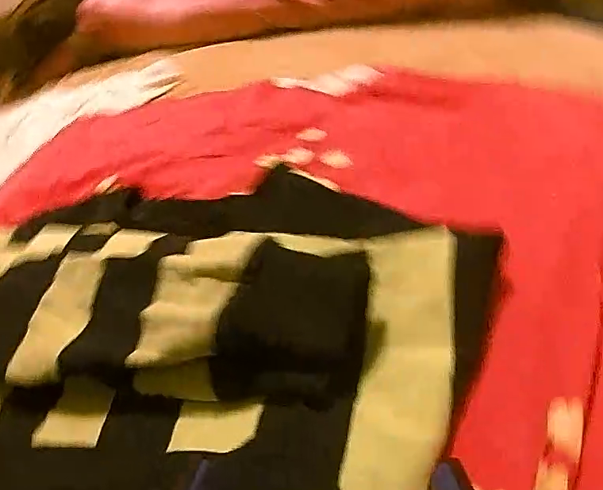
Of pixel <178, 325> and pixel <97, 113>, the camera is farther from pixel <97, 113>.
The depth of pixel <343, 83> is 0.440 m.
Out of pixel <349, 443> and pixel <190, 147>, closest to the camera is pixel <349, 443>.
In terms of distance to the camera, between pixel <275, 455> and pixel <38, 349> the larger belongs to pixel <38, 349>.
